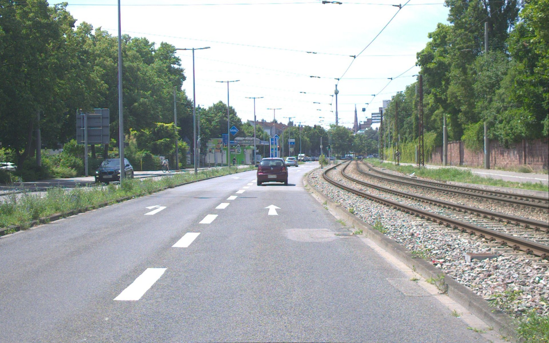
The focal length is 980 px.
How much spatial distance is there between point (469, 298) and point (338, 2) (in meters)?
19.5

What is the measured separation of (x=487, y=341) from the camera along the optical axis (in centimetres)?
807

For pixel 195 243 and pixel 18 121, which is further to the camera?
pixel 18 121

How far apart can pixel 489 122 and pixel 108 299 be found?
67.0m

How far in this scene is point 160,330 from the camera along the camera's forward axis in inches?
340

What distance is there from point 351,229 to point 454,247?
563cm

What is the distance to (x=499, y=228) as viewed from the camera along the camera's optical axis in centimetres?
1901

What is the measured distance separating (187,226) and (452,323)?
1248 cm

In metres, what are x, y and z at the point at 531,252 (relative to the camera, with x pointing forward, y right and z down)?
(13.71, 3.63, 1.18)

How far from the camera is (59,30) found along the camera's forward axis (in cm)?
6345

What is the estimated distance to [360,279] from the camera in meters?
12.0

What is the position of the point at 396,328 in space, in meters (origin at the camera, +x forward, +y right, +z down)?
(8.65, 1.09, 1.41)

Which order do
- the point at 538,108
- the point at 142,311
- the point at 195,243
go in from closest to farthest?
the point at 142,311
the point at 195,243
the point at 538,108

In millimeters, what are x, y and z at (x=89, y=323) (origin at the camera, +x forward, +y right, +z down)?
(8779, -1637, 1380)

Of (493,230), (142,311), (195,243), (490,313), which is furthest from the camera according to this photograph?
(493,230)

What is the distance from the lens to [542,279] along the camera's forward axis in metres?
11.0

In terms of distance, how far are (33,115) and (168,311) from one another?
5509 cm

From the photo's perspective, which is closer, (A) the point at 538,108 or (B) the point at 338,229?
(B) the point at 338,229

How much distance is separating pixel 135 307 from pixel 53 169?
64.3 metres

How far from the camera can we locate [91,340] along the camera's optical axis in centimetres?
807

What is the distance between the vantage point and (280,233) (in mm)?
19545

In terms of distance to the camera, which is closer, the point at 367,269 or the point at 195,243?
the point at 367,269

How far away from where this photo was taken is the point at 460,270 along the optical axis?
12018mm
